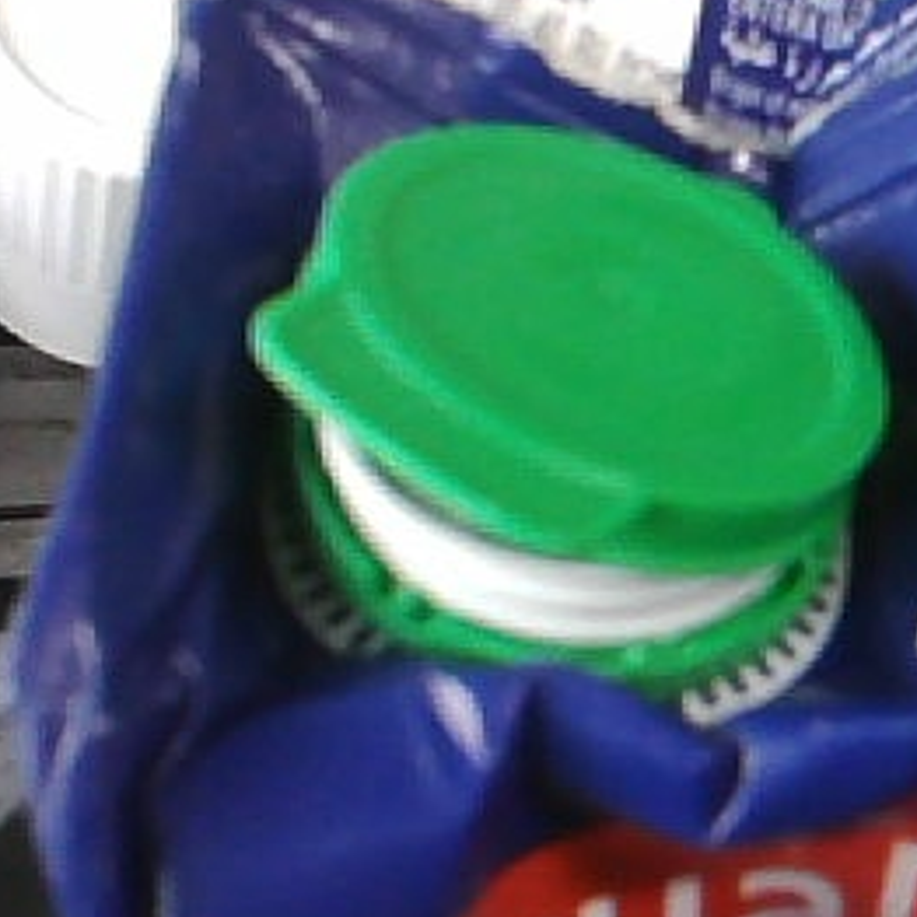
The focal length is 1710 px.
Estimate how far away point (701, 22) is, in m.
0.098
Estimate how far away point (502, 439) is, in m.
0.073
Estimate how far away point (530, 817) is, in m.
0.074
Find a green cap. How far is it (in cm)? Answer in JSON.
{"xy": [561, 330], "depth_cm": 7.9}
